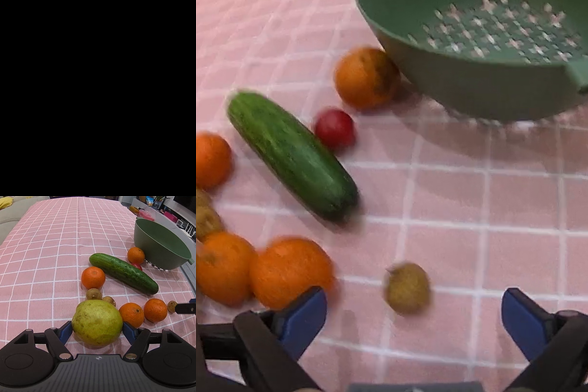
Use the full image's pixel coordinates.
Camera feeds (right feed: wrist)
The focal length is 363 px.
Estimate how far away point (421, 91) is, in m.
0.23
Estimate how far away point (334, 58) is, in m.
0.29
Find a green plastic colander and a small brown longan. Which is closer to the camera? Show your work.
Green plastic colander: at (505, 14), depth ~ 28.6 cm
Small brown longan: at (407, 287), depth ~ 17.9 cm
Depths: 17.9 < 28.6
Closer to the camera: small brown longan
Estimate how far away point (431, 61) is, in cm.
17.1
